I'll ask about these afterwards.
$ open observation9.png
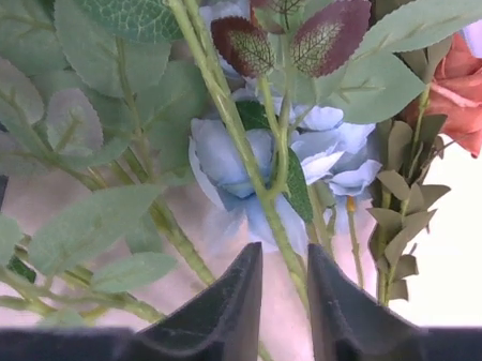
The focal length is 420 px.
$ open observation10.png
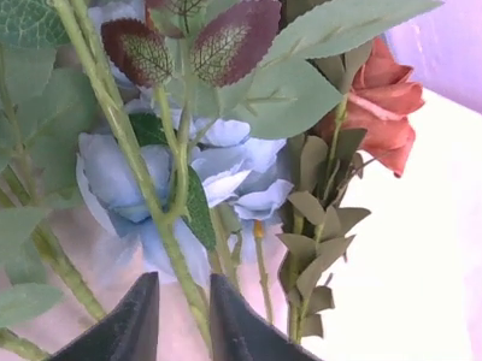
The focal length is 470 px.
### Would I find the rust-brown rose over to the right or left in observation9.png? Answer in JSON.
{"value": "right"}

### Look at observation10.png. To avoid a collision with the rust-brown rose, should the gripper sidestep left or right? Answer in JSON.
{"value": "left"}

